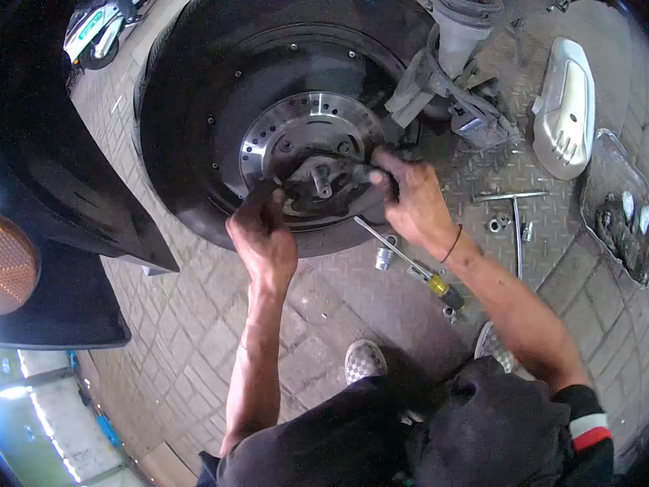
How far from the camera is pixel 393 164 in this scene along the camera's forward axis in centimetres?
26.0

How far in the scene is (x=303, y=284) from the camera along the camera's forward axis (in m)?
0.591

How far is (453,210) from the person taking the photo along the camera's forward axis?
46.0cm

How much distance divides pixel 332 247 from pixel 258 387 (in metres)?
0.277

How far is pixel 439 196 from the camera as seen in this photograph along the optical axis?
0.252 metres

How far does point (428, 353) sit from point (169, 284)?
2.855 feet

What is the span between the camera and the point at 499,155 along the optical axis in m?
0.412

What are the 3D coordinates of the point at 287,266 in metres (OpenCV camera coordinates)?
(-0.040, 0.025, 0.269)

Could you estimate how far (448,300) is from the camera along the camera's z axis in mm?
449

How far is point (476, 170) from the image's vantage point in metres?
0.437

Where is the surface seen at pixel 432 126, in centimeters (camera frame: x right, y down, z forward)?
(15.7, -16.8, 30.9)

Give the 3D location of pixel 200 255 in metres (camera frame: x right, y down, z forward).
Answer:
(-0.391, 0.038, 0.719)

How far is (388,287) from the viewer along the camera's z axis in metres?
0.515

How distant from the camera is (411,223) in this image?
0.259 meters

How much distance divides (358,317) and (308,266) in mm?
166

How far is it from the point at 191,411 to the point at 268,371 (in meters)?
0.989

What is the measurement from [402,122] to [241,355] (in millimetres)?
343

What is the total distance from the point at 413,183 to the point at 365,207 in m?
0.183
